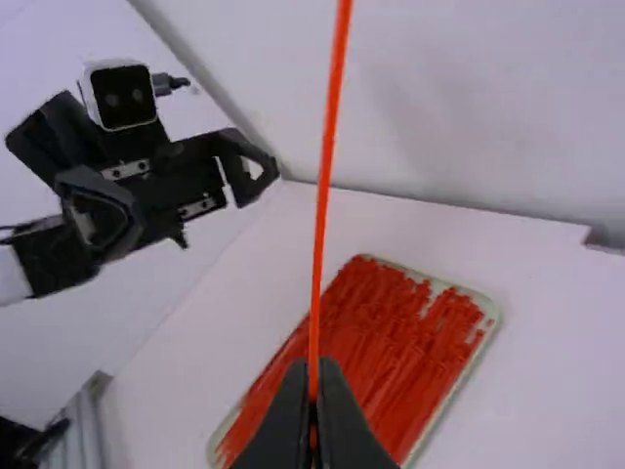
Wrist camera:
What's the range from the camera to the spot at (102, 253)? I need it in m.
0.245 meters
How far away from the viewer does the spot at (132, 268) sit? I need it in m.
0.822 meters
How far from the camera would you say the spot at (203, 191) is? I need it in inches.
12.7 inches
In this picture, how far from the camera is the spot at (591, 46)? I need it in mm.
311 millimeters
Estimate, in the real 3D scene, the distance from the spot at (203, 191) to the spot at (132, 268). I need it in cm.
59.0 centimeters
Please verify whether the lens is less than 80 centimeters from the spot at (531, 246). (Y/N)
Y
